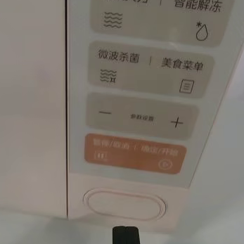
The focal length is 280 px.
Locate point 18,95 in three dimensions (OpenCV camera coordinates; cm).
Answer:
(-5.7, -1.4, 15.1)

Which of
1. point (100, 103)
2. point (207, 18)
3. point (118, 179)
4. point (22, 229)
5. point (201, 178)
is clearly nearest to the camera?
point (207, 18)

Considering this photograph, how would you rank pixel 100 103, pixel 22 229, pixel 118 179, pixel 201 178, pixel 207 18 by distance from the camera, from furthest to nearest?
1. pixel 201 178
2. pixel 22 229
3. pixel 118 179
4. pixel 100 103
5. pixel 207 18

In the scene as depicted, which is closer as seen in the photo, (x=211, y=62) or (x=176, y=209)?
(x=211, y=62)

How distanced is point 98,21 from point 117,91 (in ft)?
0.115

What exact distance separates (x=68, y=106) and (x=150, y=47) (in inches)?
2.12

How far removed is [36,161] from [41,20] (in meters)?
0.089

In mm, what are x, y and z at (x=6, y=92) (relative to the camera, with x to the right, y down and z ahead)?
(-63, -16, 151)

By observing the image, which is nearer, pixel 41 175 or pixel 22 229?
pixel 41 175

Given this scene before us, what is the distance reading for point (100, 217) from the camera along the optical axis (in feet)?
0.659

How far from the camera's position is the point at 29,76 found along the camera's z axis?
0.144 m

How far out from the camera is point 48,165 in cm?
17.7

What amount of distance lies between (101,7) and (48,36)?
2.8cm

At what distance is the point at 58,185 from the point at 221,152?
0.704 ft

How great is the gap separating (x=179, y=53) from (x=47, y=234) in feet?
0.549

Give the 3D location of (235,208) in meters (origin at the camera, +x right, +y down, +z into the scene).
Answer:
(0.106, 0.081, 0.257)

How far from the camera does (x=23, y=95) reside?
0.494 feet

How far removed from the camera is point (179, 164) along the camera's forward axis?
16.7 centimetres

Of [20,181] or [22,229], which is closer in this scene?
[20,181]

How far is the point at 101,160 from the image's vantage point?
0.558ft

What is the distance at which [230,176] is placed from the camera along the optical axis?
0.294m

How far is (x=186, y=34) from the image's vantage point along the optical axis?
0.126 m

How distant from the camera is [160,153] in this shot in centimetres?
16.3
